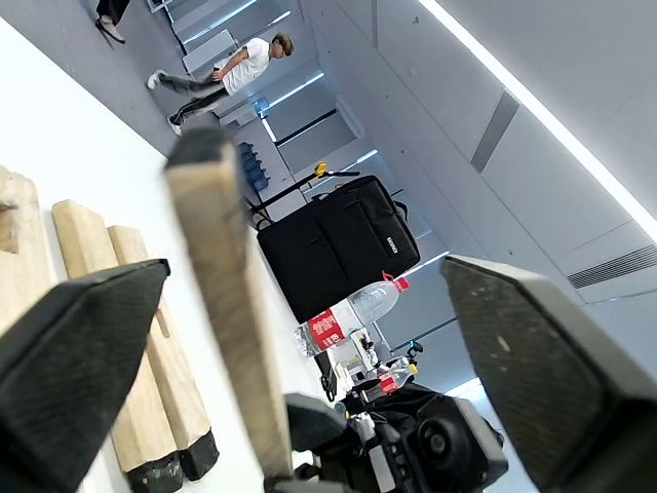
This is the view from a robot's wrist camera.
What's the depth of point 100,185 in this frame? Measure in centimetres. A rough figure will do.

Point 100,185 sits about 31cm away.

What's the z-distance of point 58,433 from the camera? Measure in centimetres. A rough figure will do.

Maybe 5cm.

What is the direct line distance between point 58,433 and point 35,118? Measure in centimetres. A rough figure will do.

My estimate is 34cm.

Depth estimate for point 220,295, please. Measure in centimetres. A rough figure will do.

8cm from the camera.

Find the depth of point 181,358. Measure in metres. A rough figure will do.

0.26m, roughly.

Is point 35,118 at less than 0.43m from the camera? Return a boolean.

True

